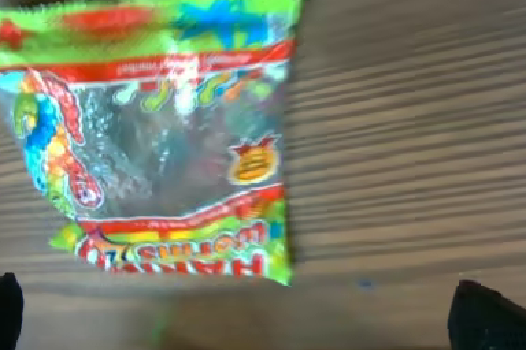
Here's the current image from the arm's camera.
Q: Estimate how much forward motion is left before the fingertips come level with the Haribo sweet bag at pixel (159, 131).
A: approximately 3.9 in
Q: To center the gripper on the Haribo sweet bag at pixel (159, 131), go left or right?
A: left
